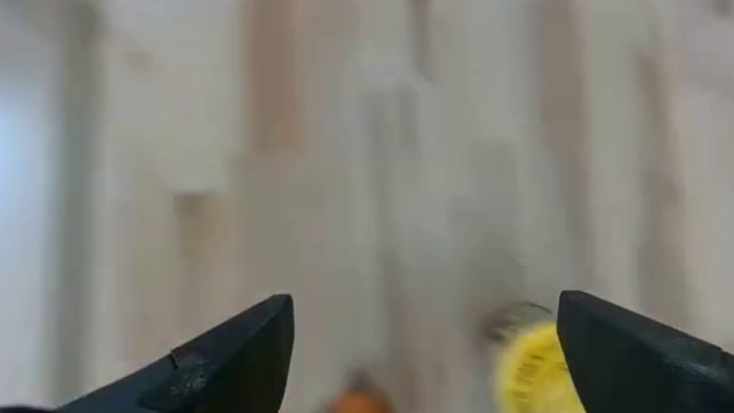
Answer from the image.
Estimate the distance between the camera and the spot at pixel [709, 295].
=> ~26.1cm
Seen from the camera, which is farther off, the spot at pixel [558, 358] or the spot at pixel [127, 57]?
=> the spot at pixel [127, 57]
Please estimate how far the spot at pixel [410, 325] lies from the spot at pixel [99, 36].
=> ~29.2cm
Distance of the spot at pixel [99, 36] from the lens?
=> ~34.7cm
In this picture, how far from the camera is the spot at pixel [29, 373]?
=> ~32.3cm
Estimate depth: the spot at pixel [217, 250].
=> ~31.2cm
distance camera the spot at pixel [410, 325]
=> ~28.6cm
